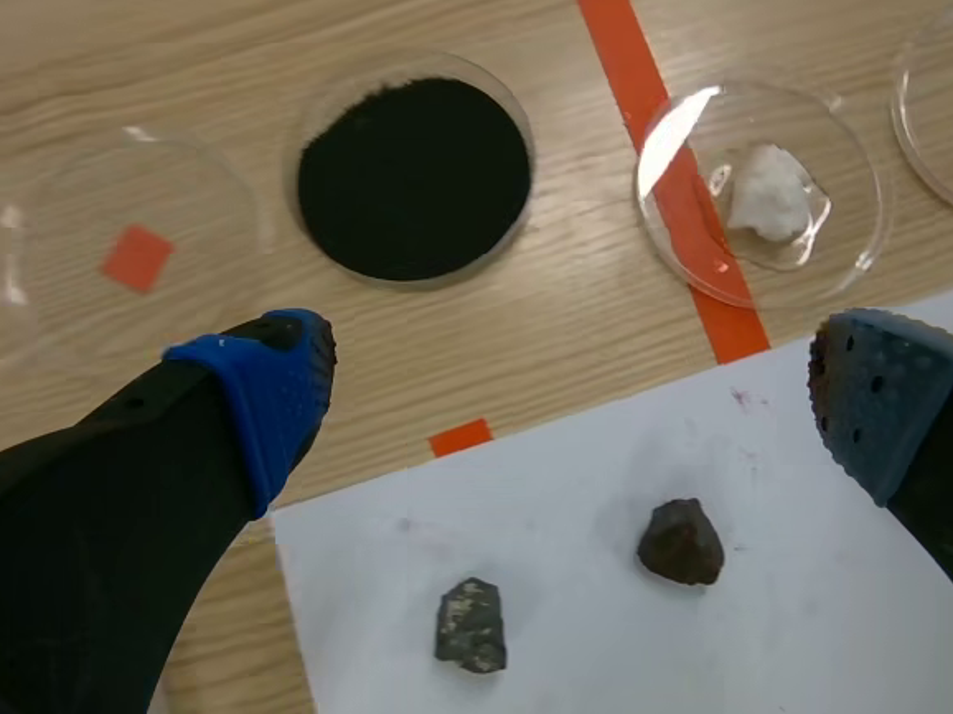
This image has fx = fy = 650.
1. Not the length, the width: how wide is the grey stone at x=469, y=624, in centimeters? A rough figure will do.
2 cm or so.
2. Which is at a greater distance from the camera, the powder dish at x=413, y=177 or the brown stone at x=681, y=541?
The powder dish is more distant.
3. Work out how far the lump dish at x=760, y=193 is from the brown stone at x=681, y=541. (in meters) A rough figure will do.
Straight line: 0.12 m.
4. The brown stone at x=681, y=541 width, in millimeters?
Approximately 25 mm.
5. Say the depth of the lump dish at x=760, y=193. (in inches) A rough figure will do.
It's roughly 9 in from the lens.
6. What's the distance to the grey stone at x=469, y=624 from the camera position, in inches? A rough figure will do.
The grey stone at x=469, y=624 sits about 7 in away.
